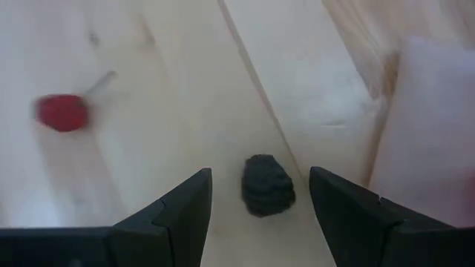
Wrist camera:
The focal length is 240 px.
To grasp the small dark knobbly berry, the gripper must open about 2.5 cm.
Between the stem and the small dark knobbly berry, the nearer to the camera turns out to be the small dark knobbly berry.
